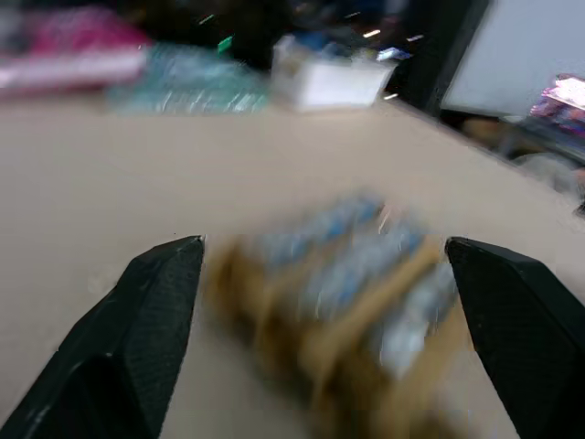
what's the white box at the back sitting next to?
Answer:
It's next to a teal, shiny bundle that looks like plastic packaging.
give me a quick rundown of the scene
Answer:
Two black gripper fingers reach in over a beige surface, with a blurry brown item with blue-white sections between them. Toward the back there's a pink item, a teal shiny bundle and a white box with stuff in it. The whole shot is quite blurry, so fine details are hard to make out.
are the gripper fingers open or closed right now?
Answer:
The gripper fingers are open, with a wide gap between them.
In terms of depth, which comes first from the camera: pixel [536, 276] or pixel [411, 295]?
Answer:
pixel [536, 276]
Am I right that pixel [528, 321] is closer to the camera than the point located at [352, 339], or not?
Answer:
yes
